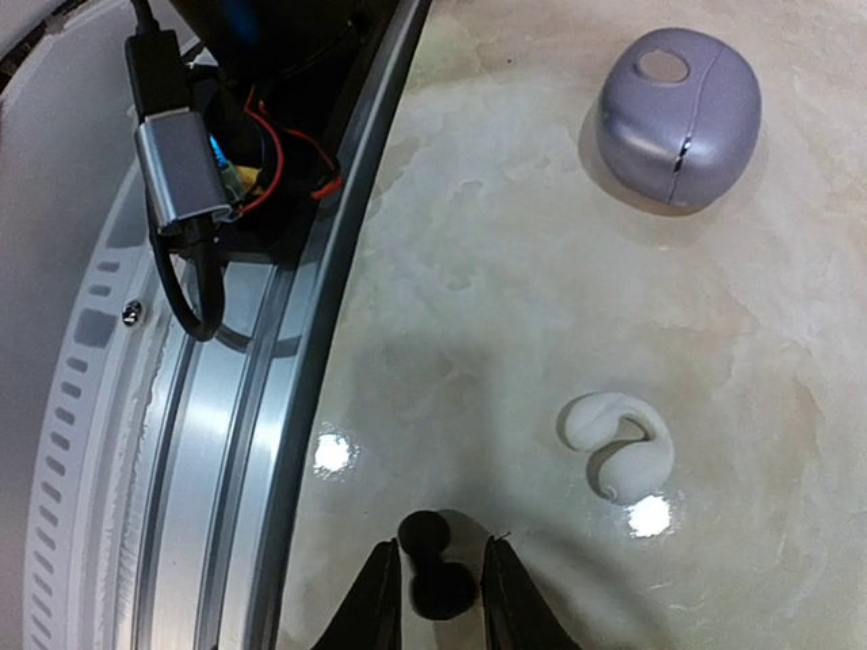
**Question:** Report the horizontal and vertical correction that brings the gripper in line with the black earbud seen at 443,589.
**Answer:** right by 1 millimeter and down by 14 millimeters

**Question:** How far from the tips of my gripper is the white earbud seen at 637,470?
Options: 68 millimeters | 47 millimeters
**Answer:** 47 millimeters

